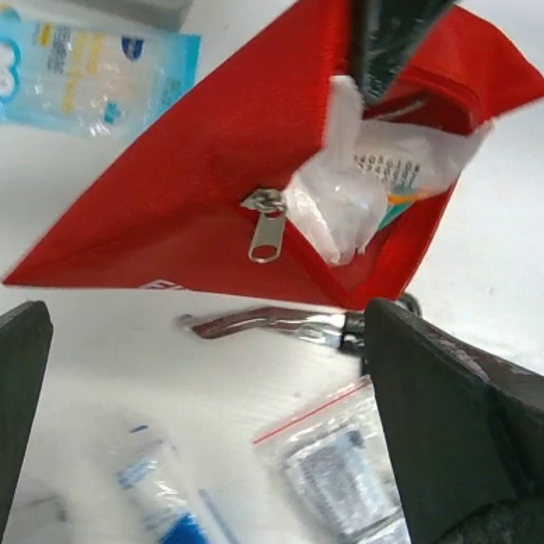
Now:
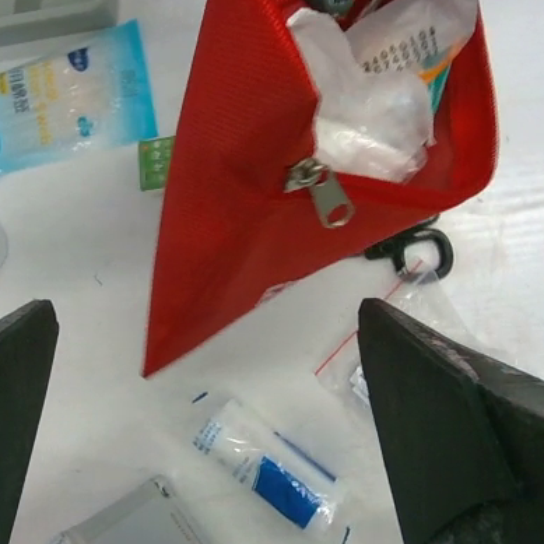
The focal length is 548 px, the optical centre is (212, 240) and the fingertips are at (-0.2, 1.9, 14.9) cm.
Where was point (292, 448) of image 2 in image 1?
[213, 512]
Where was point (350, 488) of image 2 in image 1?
out of view
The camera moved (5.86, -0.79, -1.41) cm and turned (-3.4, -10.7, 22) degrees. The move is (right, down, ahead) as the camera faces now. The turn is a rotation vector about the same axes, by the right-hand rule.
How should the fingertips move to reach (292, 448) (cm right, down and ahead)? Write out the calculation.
Same point in image 1: (213, 512)
Lens distortion: small
Without the rotation = (213, 512) rotated by (3.4, 10.7, -22) degrees = (410, 442)
Disparity in x = 410 - 292 = 118 px
Pixels from centre = 410 - 212 = 198 px
Depth = (focal length × move right - pixels from centre × move ahead) / disparity = (548 × 5.86 - 198 × (-1.41)) / 118 = (3211.28 - (-279.18)) / 118 = 3490.46 / 118 = 29.6 cm
Right of the camera = (x - centre x) × depth / focal length = (292 - 212) × 29.6 / 548 = 4.3 cm
Down from the camera = (y - centre y) × depth / focal length = (448 - 240) × 29.6 / 548 = 11.2 cm
Offset = (right, down, depth) - fingertips = (4.3, 11.2, 29.6) - (-0.2, 1.9, 14.9) = (4.5, 9.3, 14.7) cm
Is that point where the fingertips would close? no
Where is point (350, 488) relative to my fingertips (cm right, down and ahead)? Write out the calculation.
Same point in image 1: out of view, so can't triangulate
Estimated depth ≈ 30.2 cm
Right of the camera = (x - centre x) × depth / focal length = (350 - 212) × 30.2 / 548 = 7.6 cm
Down from the camera = (y - centre y) × depth / focal length = (488 - 240) × 30.2 / 548 = 13.7 cm
Offset = (right, down, depth) - fingertips = (7.6, 13.7, 30.2) - (-0.2, 1.9, 14.9) = (7.8, 11.8, 15.3) cm
Is that point where the fingertips would close? no
